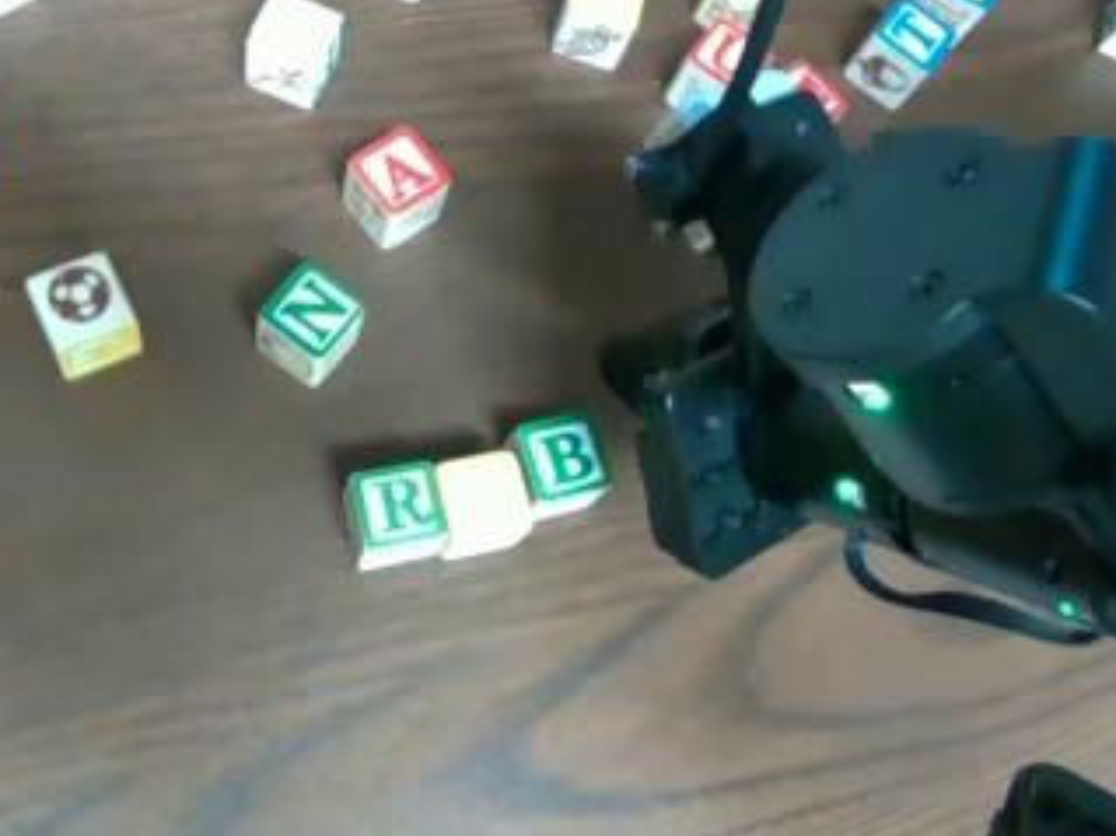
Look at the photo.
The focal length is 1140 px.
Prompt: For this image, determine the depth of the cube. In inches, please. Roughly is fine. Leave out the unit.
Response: 17

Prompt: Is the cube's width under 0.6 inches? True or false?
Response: False.

